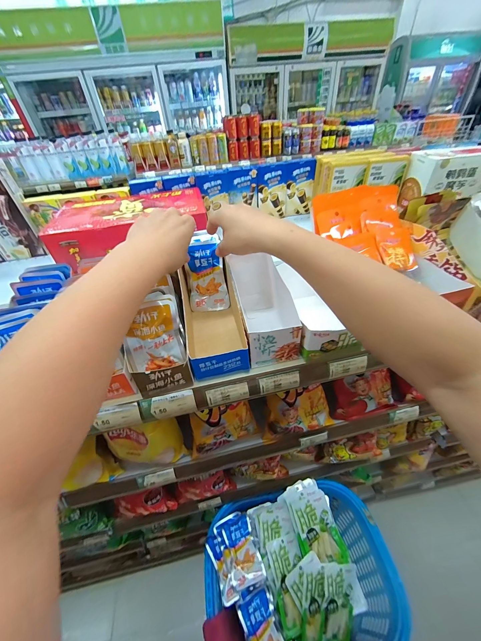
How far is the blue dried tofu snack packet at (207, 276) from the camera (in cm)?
46.0
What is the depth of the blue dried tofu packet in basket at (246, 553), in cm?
58.1
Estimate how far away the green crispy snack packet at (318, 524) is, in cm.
59.7
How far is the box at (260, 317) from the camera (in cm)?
41.8
